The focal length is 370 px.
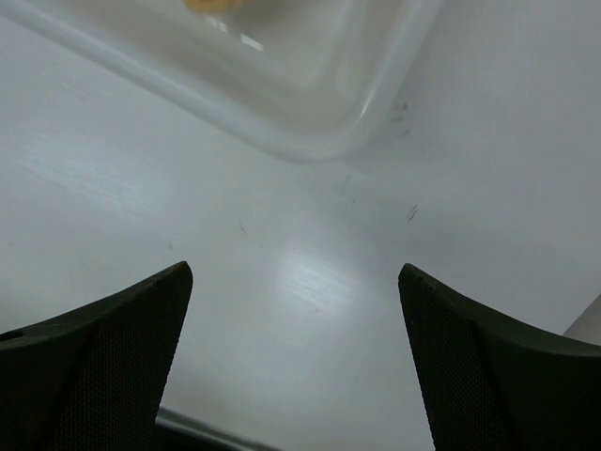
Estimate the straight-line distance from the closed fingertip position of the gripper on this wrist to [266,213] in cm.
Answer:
20.5

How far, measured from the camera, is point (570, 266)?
383 millimetres

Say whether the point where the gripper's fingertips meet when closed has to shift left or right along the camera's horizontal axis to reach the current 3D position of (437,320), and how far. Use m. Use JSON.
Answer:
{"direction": "right", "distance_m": 0.042}

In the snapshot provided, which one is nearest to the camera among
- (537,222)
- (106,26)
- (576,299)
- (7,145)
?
(106,26)

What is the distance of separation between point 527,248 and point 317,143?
241 millimetres

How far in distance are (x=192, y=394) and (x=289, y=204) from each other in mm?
255

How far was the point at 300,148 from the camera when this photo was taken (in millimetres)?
329

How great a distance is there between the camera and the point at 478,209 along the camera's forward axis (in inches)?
14.03

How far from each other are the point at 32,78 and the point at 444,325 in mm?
363

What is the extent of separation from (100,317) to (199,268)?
0.284m

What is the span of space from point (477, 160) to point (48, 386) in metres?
0.351

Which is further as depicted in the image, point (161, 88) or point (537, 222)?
point (537, 222)

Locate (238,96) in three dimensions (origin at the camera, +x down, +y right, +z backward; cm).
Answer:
(-10.7, -5.9, -31.1)

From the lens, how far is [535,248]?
0.374 meters

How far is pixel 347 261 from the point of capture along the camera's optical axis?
37.0 centimetres

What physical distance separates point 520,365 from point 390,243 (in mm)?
306

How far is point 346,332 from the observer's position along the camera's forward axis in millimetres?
400

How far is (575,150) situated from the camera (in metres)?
0.340

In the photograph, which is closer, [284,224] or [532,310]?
[284,224]

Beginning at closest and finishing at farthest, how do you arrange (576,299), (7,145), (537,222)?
(7,145) < (537,222) < (576,299)

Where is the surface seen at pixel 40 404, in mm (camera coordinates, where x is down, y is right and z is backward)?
(33, -49, -66)

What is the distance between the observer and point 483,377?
7.7 centimetres

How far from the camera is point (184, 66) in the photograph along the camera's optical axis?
301 millimetres

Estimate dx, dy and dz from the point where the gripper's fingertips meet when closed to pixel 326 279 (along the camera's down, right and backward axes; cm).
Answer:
(3.9, 2.4, -22.7)

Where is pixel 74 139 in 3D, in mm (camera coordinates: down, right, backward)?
(-73, -204, -318)

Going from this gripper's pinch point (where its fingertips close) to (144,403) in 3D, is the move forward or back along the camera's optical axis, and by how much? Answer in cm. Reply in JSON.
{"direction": "back", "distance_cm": 4.2}

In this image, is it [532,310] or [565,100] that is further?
[532,310]
